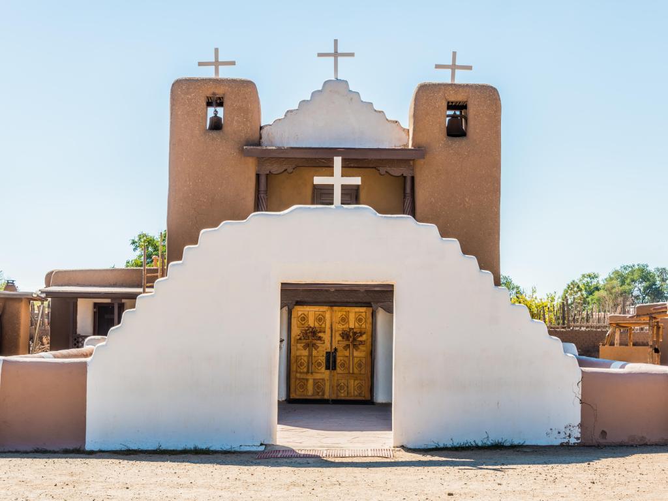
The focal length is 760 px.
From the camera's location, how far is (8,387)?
11.0m

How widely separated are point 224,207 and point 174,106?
244 cm

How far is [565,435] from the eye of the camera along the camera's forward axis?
448 inches

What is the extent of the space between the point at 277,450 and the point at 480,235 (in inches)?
280

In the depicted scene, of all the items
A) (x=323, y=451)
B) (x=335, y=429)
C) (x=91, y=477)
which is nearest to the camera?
(x=91, y=477)

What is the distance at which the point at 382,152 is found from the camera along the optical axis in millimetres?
15750

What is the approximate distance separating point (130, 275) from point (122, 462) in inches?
386

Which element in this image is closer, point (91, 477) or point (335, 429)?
point (91, 477)

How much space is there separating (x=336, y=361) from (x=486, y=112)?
249 inches

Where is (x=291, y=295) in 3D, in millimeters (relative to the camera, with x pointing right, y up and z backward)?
(-885, -939, -15727)

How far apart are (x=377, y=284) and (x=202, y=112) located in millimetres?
6651

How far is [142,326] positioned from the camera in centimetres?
1123

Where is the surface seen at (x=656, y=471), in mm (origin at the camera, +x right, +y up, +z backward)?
(4038, -2772, -9508)

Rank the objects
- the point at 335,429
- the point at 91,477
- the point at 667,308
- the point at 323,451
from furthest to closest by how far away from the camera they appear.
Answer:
the point at 667,308 → the point at 335,429 → the point at 323,451 → the point at 91,477

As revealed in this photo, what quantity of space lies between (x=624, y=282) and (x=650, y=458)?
64.0 metres

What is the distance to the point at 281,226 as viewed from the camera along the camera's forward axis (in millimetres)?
11367

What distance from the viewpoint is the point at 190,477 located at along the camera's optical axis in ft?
29.9

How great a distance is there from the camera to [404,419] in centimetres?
1117

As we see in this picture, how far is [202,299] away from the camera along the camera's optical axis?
36.9 ft

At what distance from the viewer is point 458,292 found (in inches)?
447

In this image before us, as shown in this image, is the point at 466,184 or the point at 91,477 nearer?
the point at 91,477

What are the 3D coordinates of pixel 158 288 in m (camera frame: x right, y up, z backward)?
(-2.61, -0.57, -11.29)
